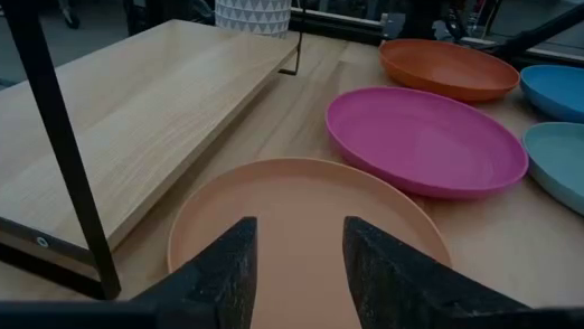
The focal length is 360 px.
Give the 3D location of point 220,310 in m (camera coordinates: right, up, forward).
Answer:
(-0.012, -0.024, 0.059)

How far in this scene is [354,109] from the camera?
1.425ft

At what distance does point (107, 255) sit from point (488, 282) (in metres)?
0.251

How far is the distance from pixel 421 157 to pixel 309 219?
0.522 feet

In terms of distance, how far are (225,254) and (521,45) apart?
0.738 metres

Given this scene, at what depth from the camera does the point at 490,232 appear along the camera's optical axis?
301 mm

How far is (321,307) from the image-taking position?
22.4 centimetres

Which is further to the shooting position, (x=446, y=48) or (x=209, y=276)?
(x=446, y=48)

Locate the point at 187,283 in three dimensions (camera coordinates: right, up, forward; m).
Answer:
(-0.019, -0.022, 0.064)

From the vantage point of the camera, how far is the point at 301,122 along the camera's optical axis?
1.358 feet

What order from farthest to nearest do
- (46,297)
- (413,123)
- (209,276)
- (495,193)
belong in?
(413,123)
(495,193)
(46,297)
(209,276)

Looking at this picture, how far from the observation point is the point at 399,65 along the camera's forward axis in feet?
1.931

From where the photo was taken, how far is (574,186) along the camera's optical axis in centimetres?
36.5

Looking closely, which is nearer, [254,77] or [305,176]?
[305,176]

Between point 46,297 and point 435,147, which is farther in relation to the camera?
point 435,147

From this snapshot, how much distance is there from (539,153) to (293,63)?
1.124ft

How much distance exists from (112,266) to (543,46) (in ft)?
2.733

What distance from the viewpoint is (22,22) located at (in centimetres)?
12.4

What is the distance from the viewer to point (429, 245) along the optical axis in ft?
0.868

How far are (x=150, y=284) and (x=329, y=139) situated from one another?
0.212m

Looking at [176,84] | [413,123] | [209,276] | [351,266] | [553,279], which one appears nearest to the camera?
[209,276]

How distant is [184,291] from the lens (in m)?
0.061

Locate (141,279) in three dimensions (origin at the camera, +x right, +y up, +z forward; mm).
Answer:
(-96, -73, 223)
